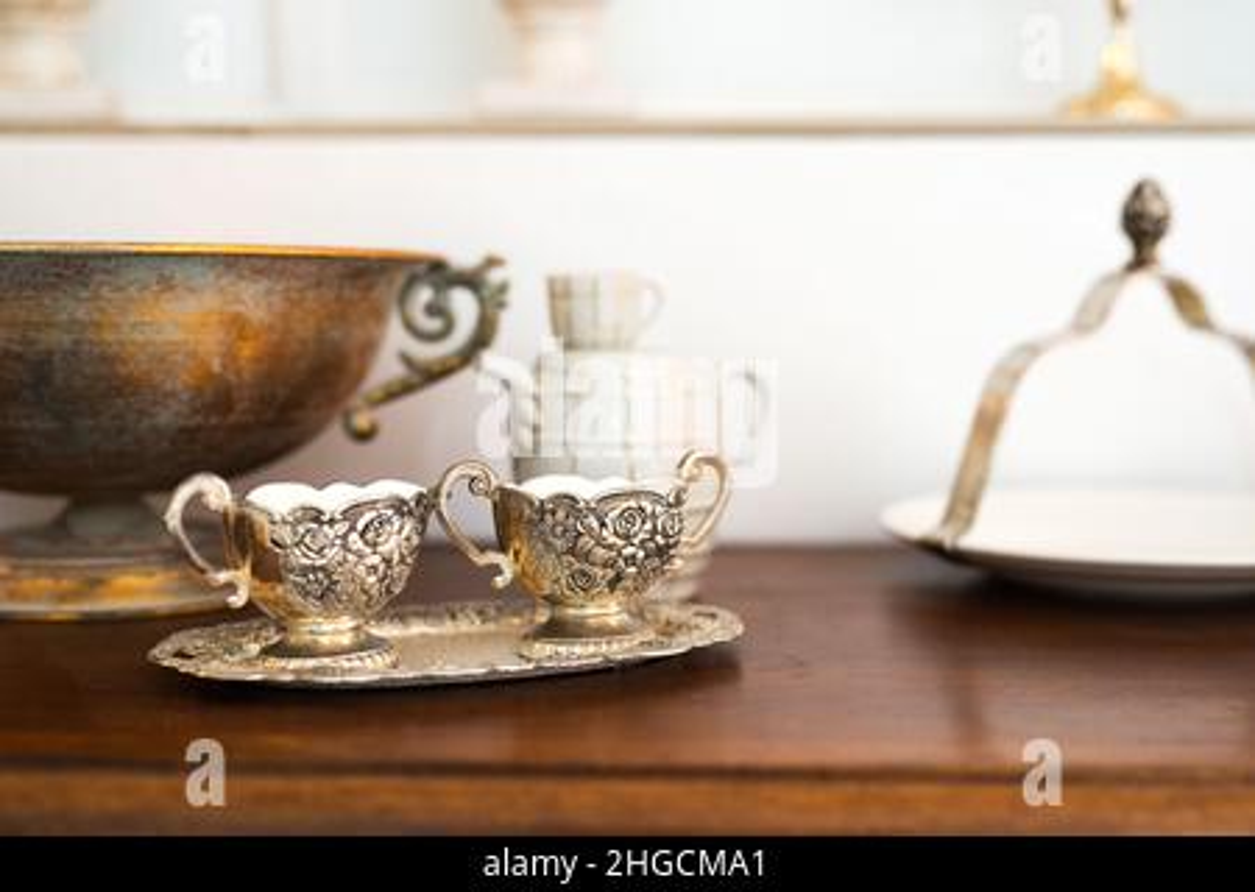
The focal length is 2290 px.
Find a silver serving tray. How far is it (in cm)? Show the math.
Pixel: (439, 645)
Edges: (154, 662), (740, 634)
Size in the image = √((740 − 154)² + (662 − 634)²) = 587 px
Real size ≈ 25.1 cm
Distance = focal length × real size / size in the image = 2290 × 25.1 / 587 = 97.9 cm
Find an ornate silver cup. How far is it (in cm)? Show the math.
Pixel: (587, 547)
Edges: (458, 547), (709, 533)
Size in the image = √((709 − 458)² + (547 − 533)²) = 251 px
Real size ≈ 10.6 cm
Distance = focal length × real size / size in the image = 2290 × 10.6 / 251 = 96.7 cm
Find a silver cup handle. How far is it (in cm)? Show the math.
Pixel: (218, 505)
Edges: (188, 478), (232, 606)
Size in the image = √((232 − 188)² + (606 − 478)²) = 135 px
Real size ≈ 5.5 cm
Distance = focal length × real size / size in the image = 2290 × 5.5 / 135 = 93.3 cm
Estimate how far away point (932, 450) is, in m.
1.357
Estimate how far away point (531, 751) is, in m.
0.839
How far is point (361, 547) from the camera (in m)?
0.928
